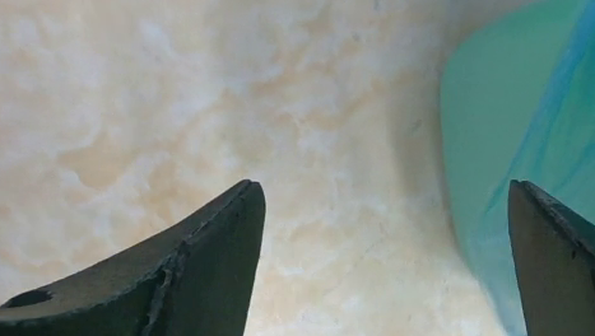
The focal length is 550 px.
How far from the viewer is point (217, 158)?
337 millimetres

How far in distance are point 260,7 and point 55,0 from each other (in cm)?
11.1

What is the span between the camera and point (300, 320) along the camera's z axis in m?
0.351

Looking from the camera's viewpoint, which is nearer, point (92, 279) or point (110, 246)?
point (92, 279)

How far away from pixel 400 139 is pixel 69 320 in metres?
0.299

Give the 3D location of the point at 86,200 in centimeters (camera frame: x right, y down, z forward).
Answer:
(-11.5, 1.7, 33.0)

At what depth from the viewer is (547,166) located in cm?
19.3

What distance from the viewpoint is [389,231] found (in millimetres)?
354

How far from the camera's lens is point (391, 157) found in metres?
0.351

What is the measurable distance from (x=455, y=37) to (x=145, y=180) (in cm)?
21.2

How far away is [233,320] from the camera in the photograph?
13.5 cm

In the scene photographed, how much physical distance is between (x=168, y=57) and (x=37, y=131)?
0.080 metres

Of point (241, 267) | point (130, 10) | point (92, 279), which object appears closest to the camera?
point (92, 279)

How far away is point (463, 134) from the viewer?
1.000 ft

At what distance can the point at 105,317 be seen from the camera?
0.251ft

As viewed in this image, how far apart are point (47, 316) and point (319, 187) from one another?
283 millimetres

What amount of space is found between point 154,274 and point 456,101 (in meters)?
0.257

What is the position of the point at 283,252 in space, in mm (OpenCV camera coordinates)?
(-7, 51, 346)

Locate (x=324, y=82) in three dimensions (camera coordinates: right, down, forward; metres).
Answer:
(0.017, -0.054, 0.342)

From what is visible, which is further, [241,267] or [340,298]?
[340,298]

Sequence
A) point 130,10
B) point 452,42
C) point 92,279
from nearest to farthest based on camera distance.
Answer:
point 92,279, point 130,10, point 452,42

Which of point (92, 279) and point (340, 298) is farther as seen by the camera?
point (340, 298)

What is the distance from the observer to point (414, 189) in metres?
0.355
